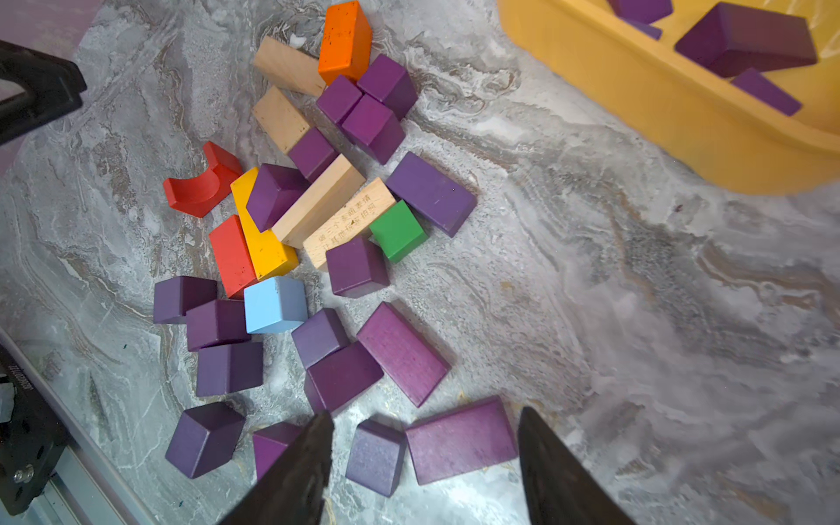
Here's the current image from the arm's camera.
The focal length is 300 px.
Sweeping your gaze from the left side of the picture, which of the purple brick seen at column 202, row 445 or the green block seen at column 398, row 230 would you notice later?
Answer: the green block
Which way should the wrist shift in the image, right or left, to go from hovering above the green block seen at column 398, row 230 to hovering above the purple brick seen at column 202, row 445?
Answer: left
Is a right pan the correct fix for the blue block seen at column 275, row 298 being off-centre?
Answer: no
